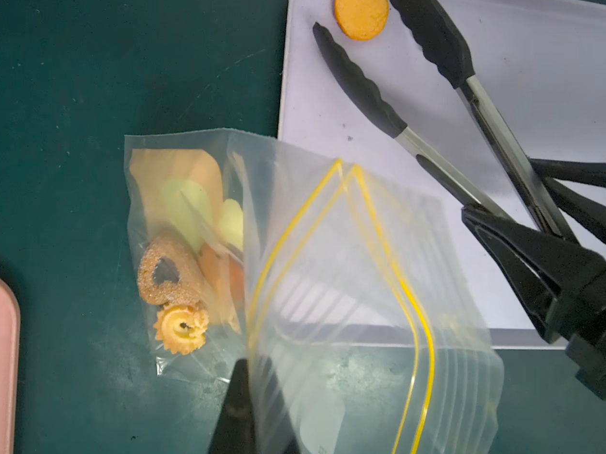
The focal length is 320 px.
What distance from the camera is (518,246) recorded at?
8.24 inches

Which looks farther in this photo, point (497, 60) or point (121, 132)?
point (497, 60)

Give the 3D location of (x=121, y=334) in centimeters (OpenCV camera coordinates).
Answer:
(-13.7, 7.5, 23.1)

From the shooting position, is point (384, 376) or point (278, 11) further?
point (384, 376)

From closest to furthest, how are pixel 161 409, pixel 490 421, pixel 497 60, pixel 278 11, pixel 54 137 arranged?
pixel 54 137
pixel 278 11
pixel 161 409
pixel 497 60
pixel 490 421

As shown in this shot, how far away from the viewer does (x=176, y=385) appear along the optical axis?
24.9 centimetres

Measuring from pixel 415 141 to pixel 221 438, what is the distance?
200mm

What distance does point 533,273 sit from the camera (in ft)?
0.70

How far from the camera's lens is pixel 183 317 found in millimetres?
217

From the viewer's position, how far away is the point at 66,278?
0.700 ft

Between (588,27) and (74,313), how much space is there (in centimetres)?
46.5

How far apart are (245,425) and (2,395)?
25.2 cm

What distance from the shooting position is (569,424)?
362mm

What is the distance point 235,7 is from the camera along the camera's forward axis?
21.8 centimetres

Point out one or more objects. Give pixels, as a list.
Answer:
- bag [344,270]

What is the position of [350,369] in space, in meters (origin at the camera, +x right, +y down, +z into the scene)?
(0.035, 0.108, 0.286)

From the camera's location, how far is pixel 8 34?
0.18 metres

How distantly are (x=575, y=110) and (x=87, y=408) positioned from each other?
45.6 centimetres
